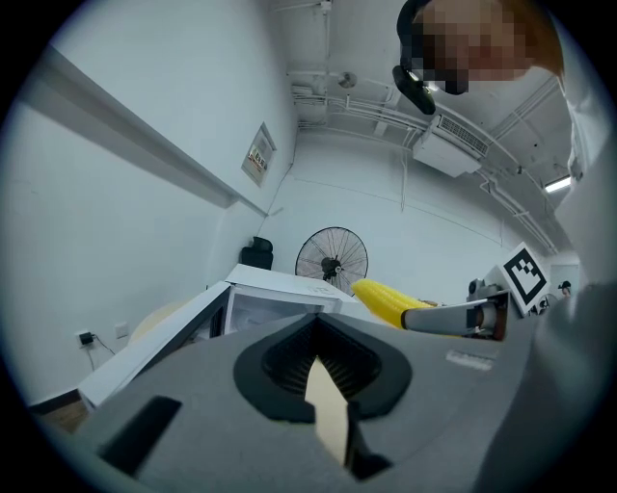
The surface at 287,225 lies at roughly 1.915 meters from the camera.
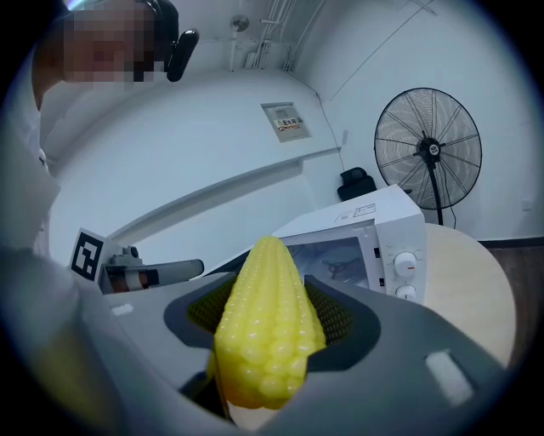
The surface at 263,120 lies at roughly 1.165 meters from the camera.
